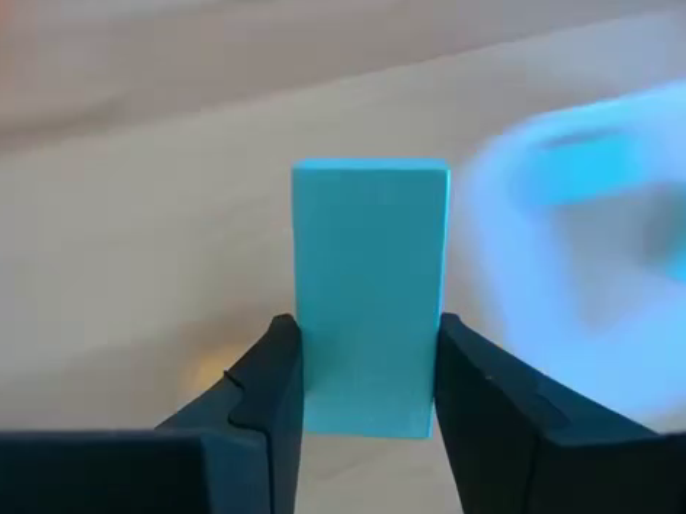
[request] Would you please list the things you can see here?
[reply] Gripper jaws, a turquoise block, a pale container with turquoise pieces, a light wood-look surface
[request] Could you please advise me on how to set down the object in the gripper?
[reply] Lower it gently until it rests on the surface, then open the jaws slowly.
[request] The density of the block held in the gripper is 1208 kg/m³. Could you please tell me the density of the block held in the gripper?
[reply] 1208 kg/m³
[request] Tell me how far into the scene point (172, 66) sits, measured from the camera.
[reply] 21.9 centimeters
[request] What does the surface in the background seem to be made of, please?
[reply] It seems to be made of light-coloured wood or a wood-look material.
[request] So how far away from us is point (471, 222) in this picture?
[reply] 26.1 centimeters
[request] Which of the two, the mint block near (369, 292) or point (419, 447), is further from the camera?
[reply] Point (419, 447)
